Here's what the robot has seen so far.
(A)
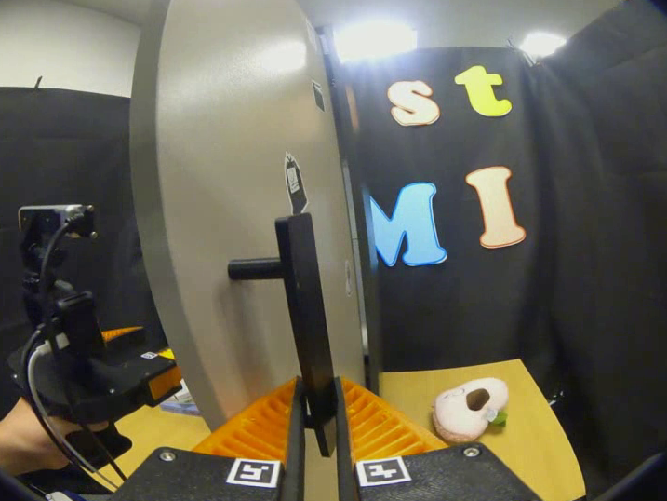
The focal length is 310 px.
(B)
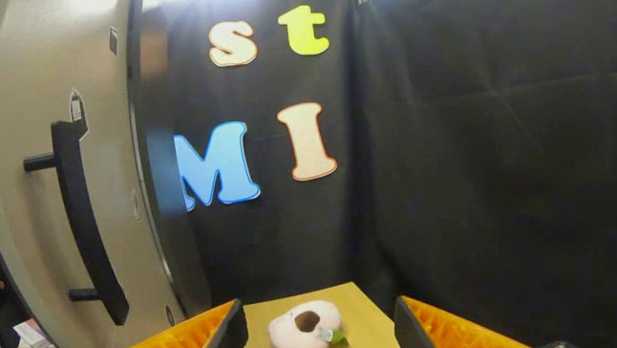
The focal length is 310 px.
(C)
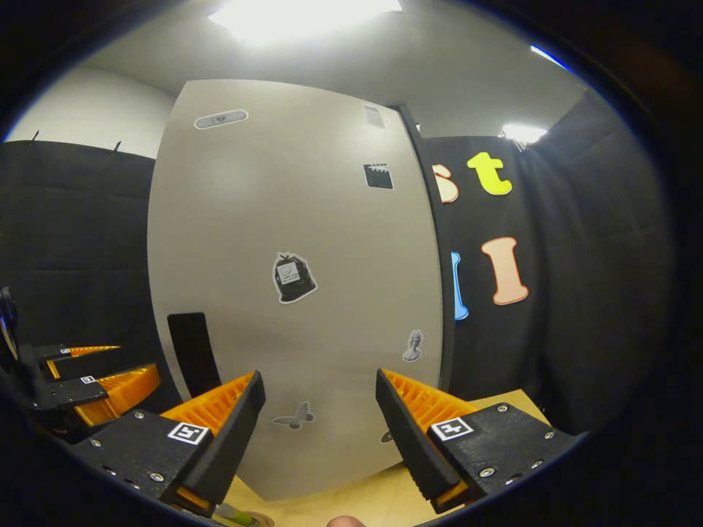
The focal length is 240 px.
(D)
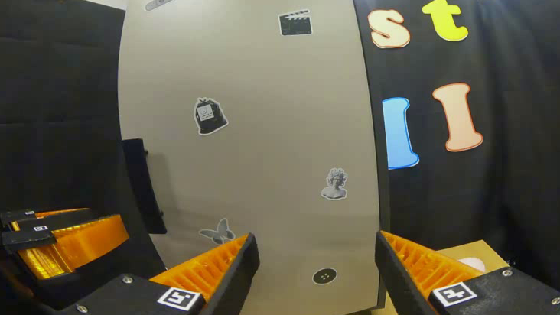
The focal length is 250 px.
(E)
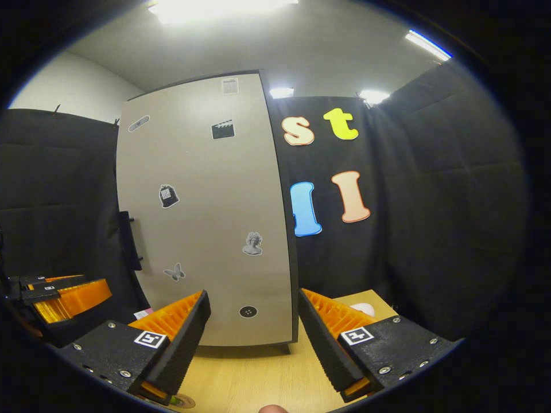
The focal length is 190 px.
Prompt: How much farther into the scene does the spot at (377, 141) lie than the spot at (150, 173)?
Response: About 64.9 centimeters.

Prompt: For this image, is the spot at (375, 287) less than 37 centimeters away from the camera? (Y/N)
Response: N

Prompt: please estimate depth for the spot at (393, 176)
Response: Approximately 87.6 centimeters.

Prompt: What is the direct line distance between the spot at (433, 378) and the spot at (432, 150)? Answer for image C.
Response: Best guess: 122.1 centimeters.

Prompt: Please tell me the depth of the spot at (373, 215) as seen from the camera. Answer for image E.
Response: Somewhere near 91.2 centimeters.

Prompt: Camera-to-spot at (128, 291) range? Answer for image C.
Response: That's 86.4 centimeters.

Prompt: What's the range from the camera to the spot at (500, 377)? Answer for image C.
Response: Its depth is about 72.0 centimeters.

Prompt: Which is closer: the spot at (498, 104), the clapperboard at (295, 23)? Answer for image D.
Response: It's the clapperboard at (295, 23).

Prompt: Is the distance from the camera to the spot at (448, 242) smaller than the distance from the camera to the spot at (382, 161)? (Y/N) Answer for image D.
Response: N

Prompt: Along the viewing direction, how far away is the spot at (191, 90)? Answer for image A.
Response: The depth is 10.0 centimeters.

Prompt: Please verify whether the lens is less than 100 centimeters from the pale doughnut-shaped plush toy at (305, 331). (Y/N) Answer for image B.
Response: Y

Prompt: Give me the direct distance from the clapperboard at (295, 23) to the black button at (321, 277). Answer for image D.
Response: They're about 45.0 centimeters apart.

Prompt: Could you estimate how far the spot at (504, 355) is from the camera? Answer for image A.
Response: Around 76.4 centimeters.

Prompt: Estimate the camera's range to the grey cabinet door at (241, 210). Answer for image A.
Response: About 13.5 centimeters from the camera.

